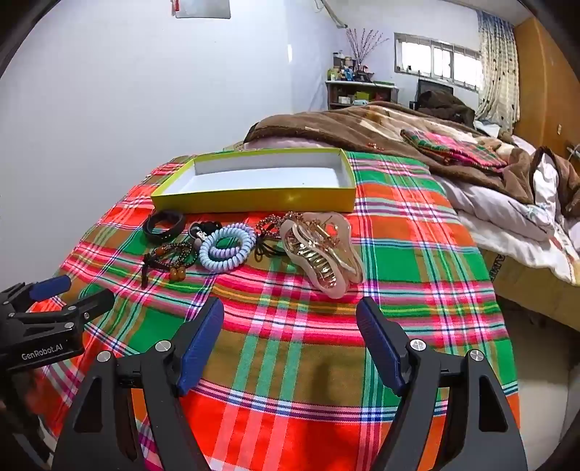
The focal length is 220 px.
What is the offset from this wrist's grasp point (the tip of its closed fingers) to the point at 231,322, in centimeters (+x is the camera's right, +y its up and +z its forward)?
(-4.4, -2.4, 3.0)

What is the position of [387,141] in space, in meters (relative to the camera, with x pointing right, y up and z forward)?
(0.312, 0.323, 0.603)

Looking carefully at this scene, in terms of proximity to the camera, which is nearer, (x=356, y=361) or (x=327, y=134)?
(x=356, y=361)

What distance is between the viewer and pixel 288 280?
19.0cm

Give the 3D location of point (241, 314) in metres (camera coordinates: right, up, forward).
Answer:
(-0.036, -0.055, 0.165)

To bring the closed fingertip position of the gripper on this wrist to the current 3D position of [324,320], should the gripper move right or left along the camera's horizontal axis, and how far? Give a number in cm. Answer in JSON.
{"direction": "right", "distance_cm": 2.6}

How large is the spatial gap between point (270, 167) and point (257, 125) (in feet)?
1.143

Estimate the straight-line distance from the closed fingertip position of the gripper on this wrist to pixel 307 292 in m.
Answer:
0.053

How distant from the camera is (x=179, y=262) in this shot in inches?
8.31

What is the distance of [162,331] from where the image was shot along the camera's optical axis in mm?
152

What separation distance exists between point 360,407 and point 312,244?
0.412 ft

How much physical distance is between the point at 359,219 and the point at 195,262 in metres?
0.185

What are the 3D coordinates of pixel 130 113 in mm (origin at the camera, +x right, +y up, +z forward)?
(-693, 570, 670)

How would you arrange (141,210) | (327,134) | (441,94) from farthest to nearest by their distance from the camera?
(441,94) > (327,134) > (141,210)

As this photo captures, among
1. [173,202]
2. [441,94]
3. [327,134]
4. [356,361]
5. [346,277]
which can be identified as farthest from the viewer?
[441,94]

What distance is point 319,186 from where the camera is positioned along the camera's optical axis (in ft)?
1.034

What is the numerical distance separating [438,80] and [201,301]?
2879 millimetres

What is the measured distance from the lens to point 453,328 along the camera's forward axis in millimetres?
133

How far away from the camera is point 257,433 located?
0.315 ft

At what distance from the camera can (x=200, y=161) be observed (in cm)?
38.9

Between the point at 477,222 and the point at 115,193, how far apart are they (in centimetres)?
130.7

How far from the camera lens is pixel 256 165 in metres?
0.384

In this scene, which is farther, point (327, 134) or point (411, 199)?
point (327, 134)

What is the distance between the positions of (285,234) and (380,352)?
14.4cm

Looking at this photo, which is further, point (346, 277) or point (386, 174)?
point (386, 174)

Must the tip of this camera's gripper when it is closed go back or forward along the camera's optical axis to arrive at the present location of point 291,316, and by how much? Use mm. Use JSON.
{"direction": "forward", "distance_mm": 34}

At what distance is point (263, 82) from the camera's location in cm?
125.8
